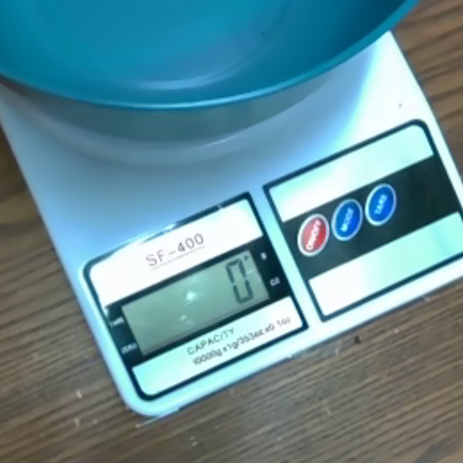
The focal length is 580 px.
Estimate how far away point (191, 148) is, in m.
0.197
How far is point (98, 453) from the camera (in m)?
0.223
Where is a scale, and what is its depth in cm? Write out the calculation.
Position in the image: (244, 241)
Edges: (58, 251), (422, 94)
Apparent span = sqrt((422 - 58)**2 + (251 - 94)**2) = 396 px
True span ~ 15.0 cm
Depth = focal length * true span / apparent span = 580 * 15.0 / 396 = 22.0 cm
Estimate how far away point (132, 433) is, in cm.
22.5
